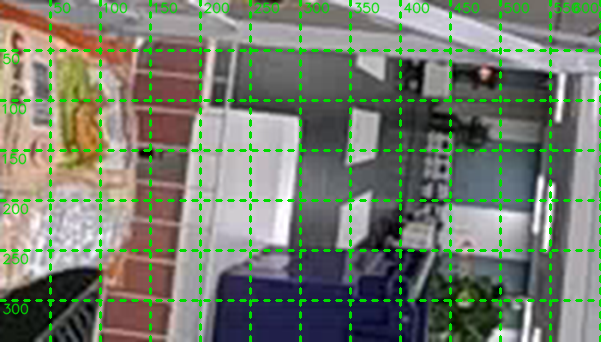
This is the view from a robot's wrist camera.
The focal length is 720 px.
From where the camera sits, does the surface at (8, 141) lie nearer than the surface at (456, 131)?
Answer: yes
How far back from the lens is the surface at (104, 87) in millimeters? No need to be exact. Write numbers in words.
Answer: four hundred thirty-seven millimetres
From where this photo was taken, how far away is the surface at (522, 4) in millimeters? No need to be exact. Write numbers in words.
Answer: two thousand thirteen millimetres
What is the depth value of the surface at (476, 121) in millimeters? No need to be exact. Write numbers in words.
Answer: nine thousand eight hundred forty-nine millimetres
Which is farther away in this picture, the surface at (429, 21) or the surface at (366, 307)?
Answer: the surface at (366, 307)
